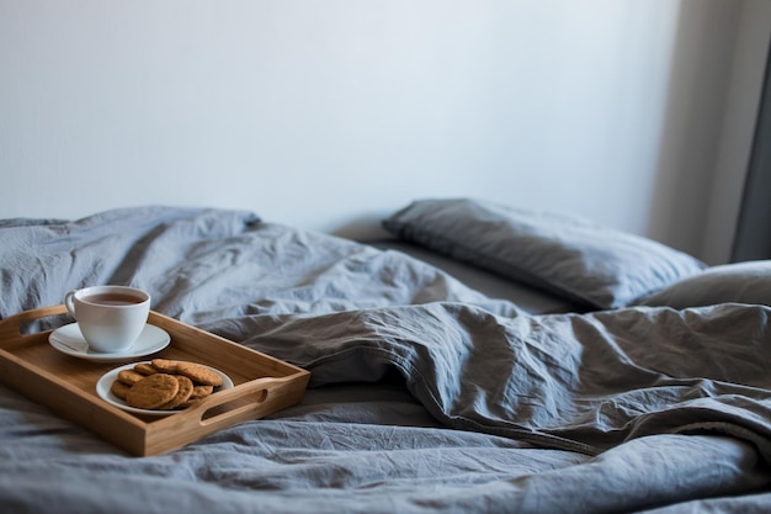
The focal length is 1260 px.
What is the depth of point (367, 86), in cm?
266.1
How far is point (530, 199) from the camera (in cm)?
313.8
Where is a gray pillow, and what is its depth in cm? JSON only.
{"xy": [546, 250], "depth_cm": 235.7}
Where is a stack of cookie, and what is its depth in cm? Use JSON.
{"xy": [165, 385], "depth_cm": 145.3}
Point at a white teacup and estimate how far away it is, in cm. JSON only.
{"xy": [108, 316], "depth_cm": 154.9}
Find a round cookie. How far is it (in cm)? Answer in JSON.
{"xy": [153, 391], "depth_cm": 144.2}
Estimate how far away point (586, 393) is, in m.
1.681
